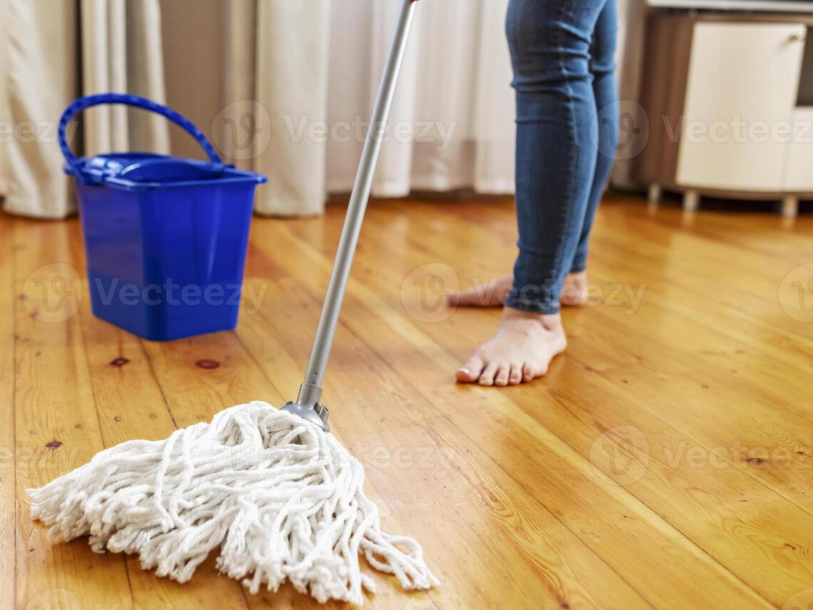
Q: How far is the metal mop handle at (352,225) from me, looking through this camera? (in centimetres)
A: 182.8
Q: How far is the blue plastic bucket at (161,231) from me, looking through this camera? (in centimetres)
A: 214.6
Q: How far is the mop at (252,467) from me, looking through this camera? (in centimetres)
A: 165.7
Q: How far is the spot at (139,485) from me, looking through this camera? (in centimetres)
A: 161.2
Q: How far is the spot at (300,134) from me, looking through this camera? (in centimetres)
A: 320.1
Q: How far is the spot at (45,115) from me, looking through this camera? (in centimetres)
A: 308.1
